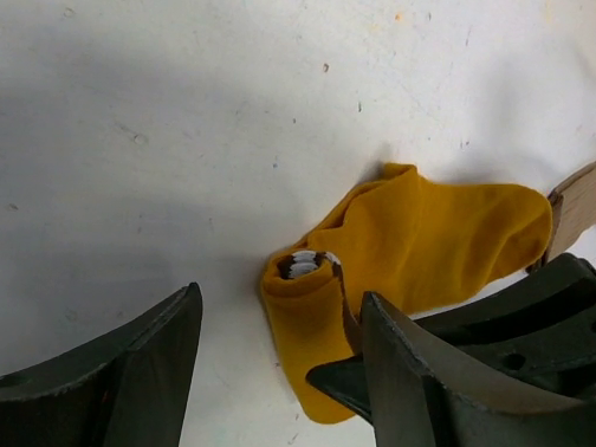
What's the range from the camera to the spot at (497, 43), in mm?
248

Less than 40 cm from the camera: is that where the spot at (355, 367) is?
Yes

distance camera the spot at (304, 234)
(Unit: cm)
19.1

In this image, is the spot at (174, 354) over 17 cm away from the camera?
No

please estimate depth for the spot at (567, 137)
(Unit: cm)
36.5

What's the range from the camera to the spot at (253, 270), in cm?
17.7

